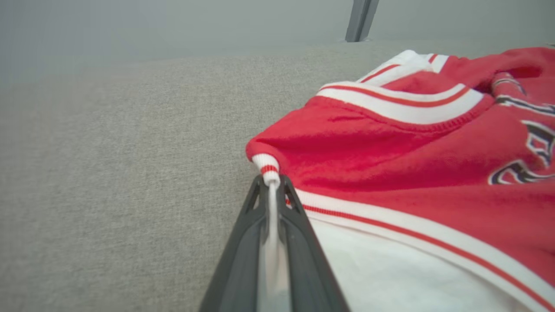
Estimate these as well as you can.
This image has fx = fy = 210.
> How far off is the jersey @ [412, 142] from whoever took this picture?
0.130 m
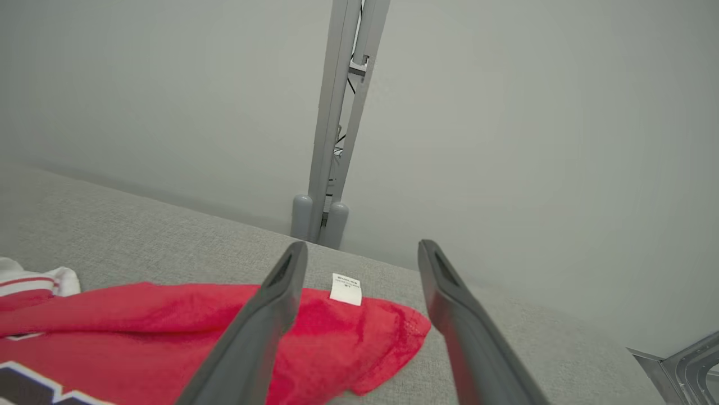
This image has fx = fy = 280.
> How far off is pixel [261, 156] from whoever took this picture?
0.535 m
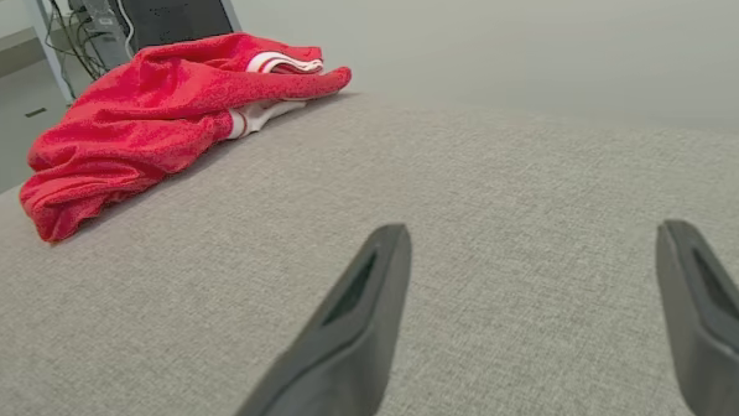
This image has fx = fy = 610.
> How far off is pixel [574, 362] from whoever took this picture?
0.196 m
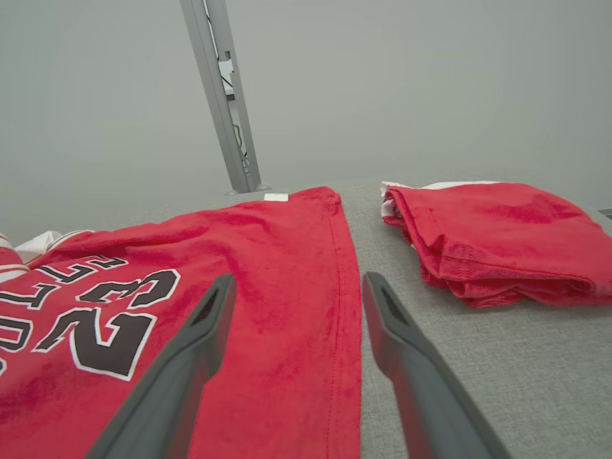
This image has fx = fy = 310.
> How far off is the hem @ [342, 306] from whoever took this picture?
0.213 m
